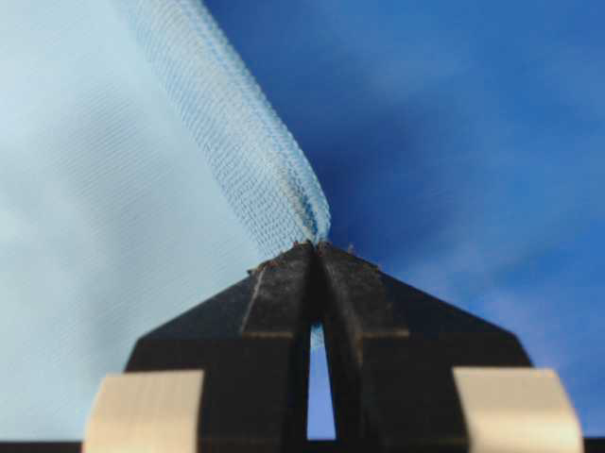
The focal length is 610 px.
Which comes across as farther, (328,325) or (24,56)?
(24,56)

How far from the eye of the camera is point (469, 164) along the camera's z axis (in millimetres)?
234

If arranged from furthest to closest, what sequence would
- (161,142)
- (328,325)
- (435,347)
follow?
1. (161,142)
2. (328,325)
3. (435,347)

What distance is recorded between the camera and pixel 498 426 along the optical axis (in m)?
0.08

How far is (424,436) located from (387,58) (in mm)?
184

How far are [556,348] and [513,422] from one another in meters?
0.17

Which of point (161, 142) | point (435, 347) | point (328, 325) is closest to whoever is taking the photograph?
point (435, 347)

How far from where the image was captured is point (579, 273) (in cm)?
23.2

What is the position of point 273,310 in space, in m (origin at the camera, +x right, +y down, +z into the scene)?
(-0.004, 0.012, 0.101)

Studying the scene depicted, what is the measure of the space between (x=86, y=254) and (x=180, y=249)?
0.112 ft

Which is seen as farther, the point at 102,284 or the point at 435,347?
the point at 102,284

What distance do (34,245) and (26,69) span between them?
0.06 meters

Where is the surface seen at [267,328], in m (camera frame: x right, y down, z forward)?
(-0.005, 0.014, 0.092)

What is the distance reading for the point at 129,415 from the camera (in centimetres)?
7.6

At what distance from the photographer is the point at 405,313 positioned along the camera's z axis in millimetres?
98

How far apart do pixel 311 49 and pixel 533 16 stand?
87 mm

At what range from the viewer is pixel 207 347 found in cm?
8.4

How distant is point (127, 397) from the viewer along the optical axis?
77 mm

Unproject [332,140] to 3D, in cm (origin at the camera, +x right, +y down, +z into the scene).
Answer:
(1.2, -3.6, 23.3)

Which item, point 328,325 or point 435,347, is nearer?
point 435,347

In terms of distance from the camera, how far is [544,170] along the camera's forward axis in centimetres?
23.5

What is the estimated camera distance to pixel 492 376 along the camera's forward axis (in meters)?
0.08

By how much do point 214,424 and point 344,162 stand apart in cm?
16.6
